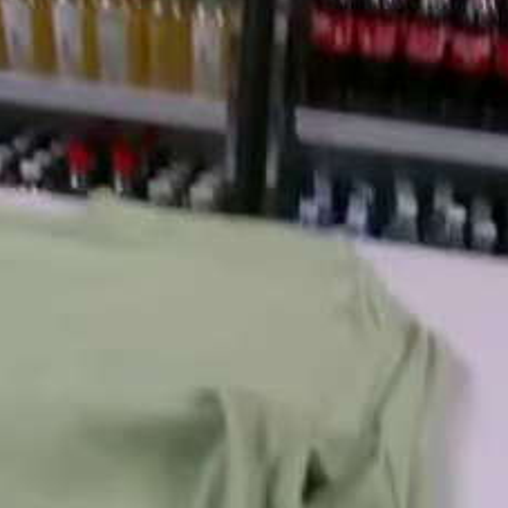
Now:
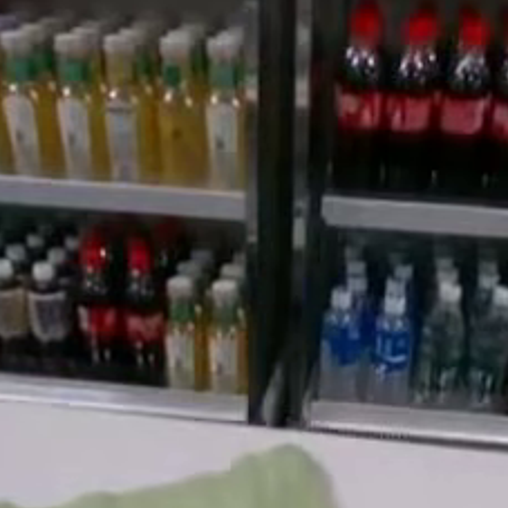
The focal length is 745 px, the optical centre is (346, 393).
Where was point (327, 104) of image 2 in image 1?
[303, 22]
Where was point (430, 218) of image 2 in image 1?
[393, 137]
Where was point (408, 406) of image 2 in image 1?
hidden
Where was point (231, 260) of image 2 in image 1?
[208, 169]
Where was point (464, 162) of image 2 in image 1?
[425, 86]
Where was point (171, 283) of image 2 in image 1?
[151, 186]
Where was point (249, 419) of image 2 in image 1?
hidden
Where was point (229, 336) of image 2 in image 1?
hidden
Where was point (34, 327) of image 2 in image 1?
hidden
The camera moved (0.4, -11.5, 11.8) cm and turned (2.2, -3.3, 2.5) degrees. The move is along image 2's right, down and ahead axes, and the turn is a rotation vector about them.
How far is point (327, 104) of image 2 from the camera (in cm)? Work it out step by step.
Same point in image 1: (303, 22)
Lens distortion: small
Corrected for the turn = (303, 22) rotated by (-2.2, 3.3, -2.5) degrees = (331, 59)
Disparity in y = 59 - 104 = -45 px
Pixels from centre = 59 - 393 = -334 px
Depth = (focal length * move down - pixels from centre * move ahead) / disparity = (745 * (-11.5) - (-334) * 11.8) / (-45) = (-8567.5 - (-3941.2)) / (-45) = -4626.3 / (-45) = 102.8 cm
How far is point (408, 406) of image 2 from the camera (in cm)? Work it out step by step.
Same point in image 1: hidden, so can't triangulate
Depth ≈ 120.0 cm
